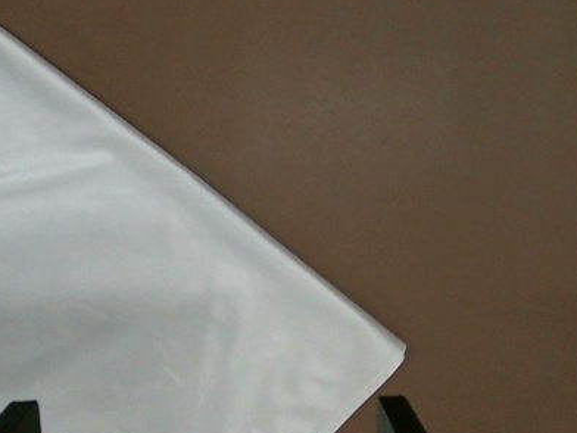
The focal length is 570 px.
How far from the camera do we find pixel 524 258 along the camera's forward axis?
0.494 m

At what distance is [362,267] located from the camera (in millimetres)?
483

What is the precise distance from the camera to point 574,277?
50.0cm

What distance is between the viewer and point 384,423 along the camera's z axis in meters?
0.138

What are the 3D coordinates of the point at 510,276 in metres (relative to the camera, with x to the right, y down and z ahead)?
(0.186, 0.050, 0.495)

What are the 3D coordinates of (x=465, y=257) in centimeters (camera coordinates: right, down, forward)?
(14.8, 3.4, 48.9)

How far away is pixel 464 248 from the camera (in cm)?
48.7

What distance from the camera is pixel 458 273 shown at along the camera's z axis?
0.491 metres

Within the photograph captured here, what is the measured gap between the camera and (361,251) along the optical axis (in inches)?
18.92

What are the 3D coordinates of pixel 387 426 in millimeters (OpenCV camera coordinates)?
(23, 49, 136)

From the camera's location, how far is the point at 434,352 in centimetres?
50.1

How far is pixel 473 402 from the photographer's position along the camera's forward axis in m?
0.511

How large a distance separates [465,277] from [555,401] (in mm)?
141
